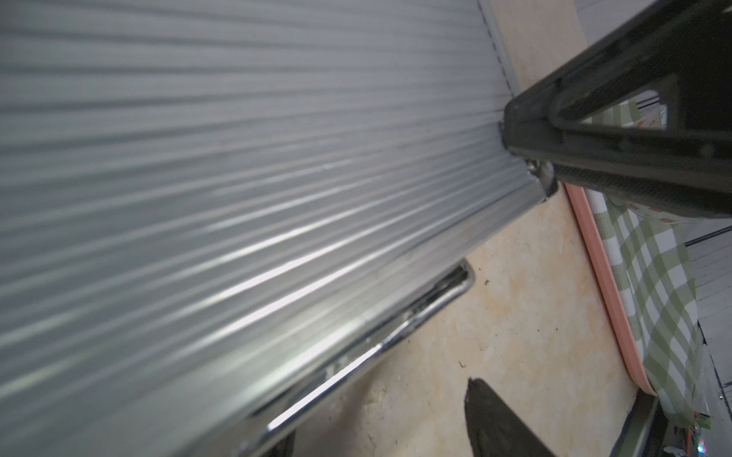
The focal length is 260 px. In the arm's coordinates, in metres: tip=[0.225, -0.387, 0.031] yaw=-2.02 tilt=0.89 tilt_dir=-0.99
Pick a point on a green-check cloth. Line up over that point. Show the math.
Green-check cloth: pixel (652, 284)
Where the gripper would land: (353, 374)
Offset right in the picture ≈ 0.396 m
Offset up in the picture ≈ 0.050 m
Picture right, in the arm's axes = (cos(yaw), sin(yaw)) = (cos(-2.02), sin(-2.02)) = (-0.434, -0.901)
Picture up, in the arm's axes = (-sin(yaw), cos(yaw)) = (0.901, -0.434)
Move = offset right × picture right + offset up × picture up = 0.396 × (-0.434, -0.901) + 0.050 × (0.901, -0.434) = (-0.127, -0.378) m
New position = tip + move = (0.225, -0.387) + (-0.127, -0.378) = (0.098, -0.765) m
Distance to move = √((-0.127)² + (-0.378)²) = 0.399 m
Lined up before the move (within 0.02 m)? 0.399 ≥ 0.02, so no
